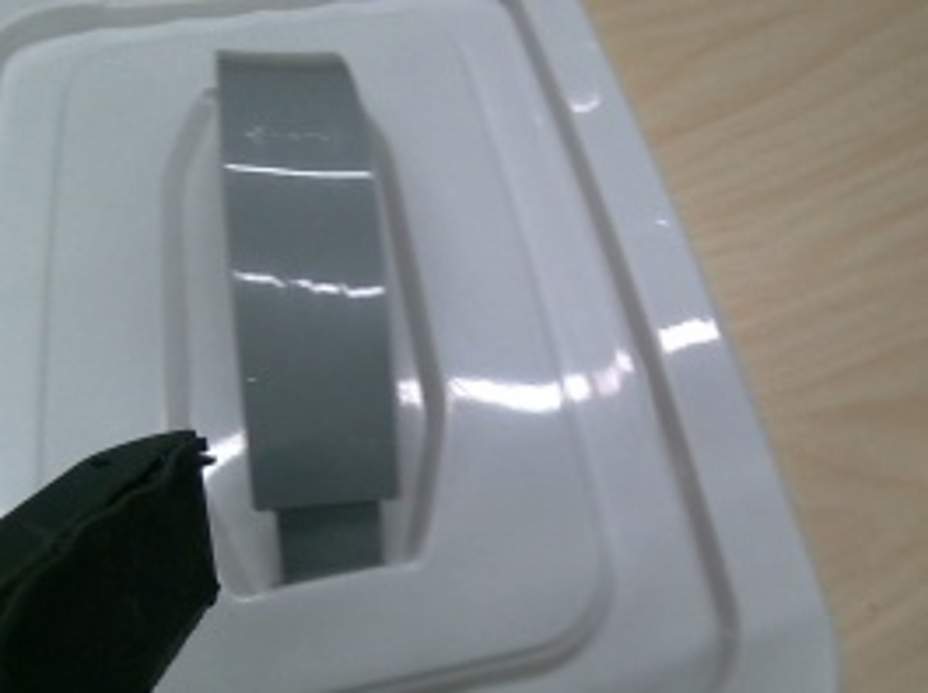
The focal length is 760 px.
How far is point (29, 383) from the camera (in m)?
0.156
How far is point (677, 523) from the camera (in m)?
0.143
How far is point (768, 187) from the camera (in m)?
0.191
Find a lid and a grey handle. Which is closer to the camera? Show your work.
Lid: at (611, 264), depth ≈ 17.0 cm
Grey handle: at (309, 330), depth ≈ 12.2 cm
Depths: 12.2 < 17.0
Answer: grey handle
